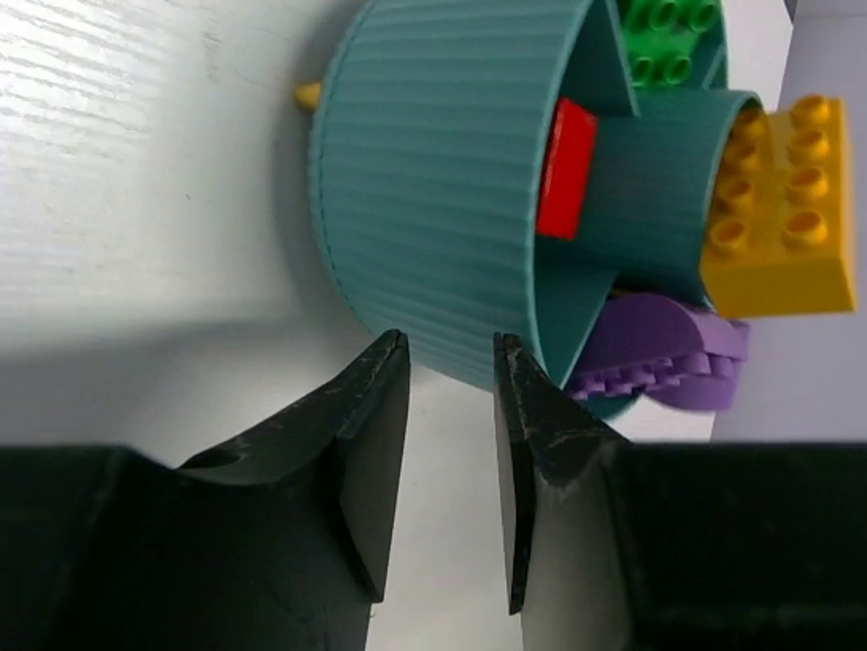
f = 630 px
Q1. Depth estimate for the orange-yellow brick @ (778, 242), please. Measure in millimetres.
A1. 145 millimetres

